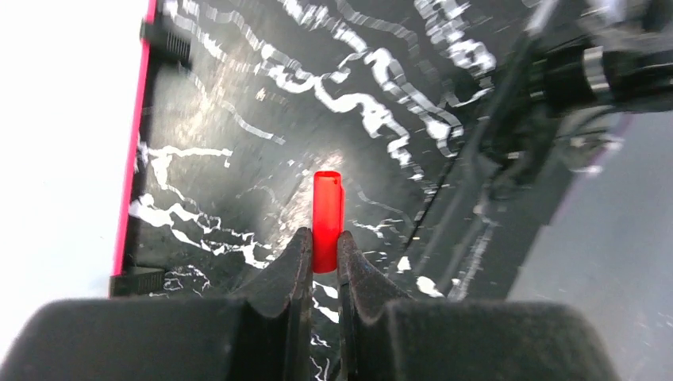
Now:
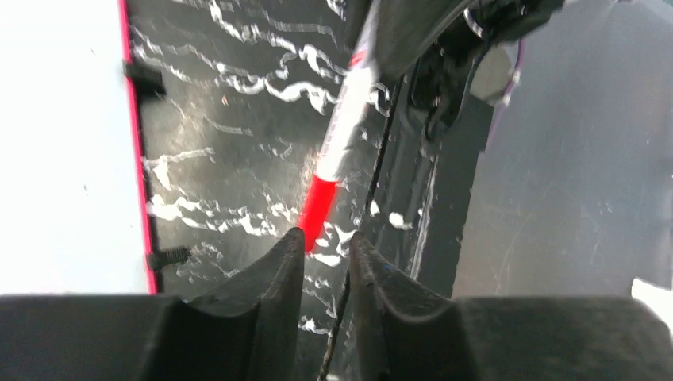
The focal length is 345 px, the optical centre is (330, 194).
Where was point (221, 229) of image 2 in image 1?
[216, 253]
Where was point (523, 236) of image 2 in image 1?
hidden
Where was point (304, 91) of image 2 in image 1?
[359, 106]
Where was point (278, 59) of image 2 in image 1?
[342, 58]
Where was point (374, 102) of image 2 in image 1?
[438, 138]
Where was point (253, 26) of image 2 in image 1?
[322, 8]
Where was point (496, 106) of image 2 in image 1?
[576, 174]
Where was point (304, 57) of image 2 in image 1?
[369, 62]
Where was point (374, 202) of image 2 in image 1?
[405, 257]
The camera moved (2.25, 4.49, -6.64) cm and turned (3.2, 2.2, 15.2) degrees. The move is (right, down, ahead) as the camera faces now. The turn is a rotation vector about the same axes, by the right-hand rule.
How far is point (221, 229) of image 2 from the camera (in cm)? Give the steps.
Same point in image 1: (216, 253)
Lens distortion: small
Corrected for the turn = (216, 253) rotated by (-3.2, -2.2, -15.2) degrees = (222, 304)
Disparity in y = 304 - 229 = 75 px
Pixels from centre = 304 - 194 = 110 px
Depth = (focal length × move down - pixels from centre × move ahead) / disparity = (345 × 4.49 - 110 × (-6.64)) / 75 = (1549.05 - (-730.4)) / 75 = 2279.45 / 75 = 30.4 cm
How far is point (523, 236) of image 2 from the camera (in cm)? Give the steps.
Same point in image 1: hidden, so can't triangulate
Depth by eye ≈ 42.0 cm
